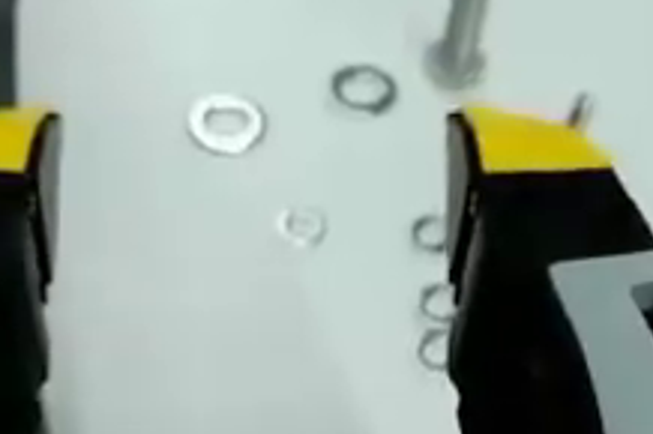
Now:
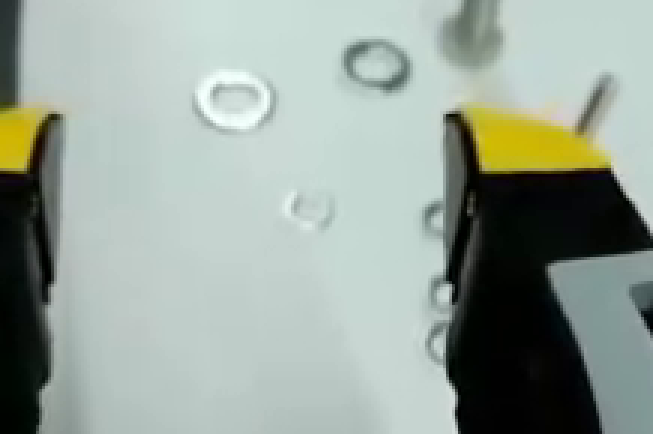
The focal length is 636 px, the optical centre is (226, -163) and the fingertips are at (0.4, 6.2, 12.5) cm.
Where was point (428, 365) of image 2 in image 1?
[420, 372]
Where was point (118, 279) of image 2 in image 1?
[114, 292]
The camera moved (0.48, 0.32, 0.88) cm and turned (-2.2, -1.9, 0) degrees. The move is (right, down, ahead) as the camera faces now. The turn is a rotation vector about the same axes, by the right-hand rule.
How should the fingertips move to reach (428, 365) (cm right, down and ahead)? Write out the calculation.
Match in image 1: (420, 372)
Lens distortion: too large to triangulate
Depth by eye ≈ 14.2 cm
Right of the camera ≈ 6.4 cm
Down from the camera ≈ 16.8 cm
Offset = (right, down, depth) - fingertips = (6.4, 16.8, 14.2) - (0.4, 6.2, 12.5) = (6.0, 10.6, 1.7) cm
Between the fingers? no
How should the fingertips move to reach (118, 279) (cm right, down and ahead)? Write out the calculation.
Match in image 1: (114, 292)
Lens distortion: too large to triangulate
Depth by eye ≈ 18.0 cm
Right of the camera ≈ -3.8 cm
Down from the camera ≈ 15.4 cm
Offset = (right, down, depth) - fingertips = (-3.8, 15.4, 18.0) - (0.4, 6.2, 12.5) = (-4.2, 9.2, 5.5) cm
Between the fingers? no
